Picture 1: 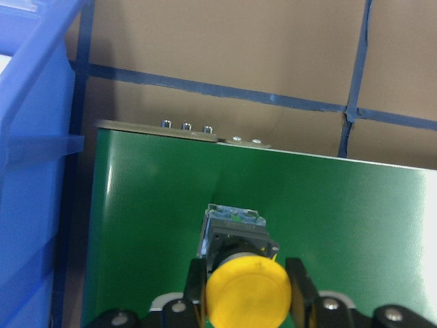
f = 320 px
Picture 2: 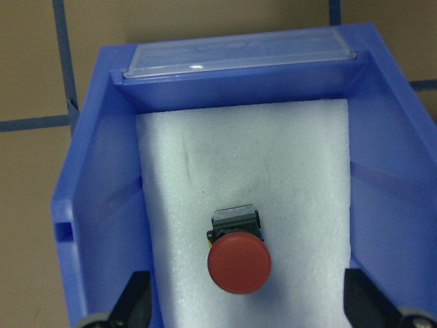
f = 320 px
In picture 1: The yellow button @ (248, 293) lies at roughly 12.7 centimeters from the camera.
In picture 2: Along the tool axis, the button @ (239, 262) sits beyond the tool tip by 2.8 centimeters.
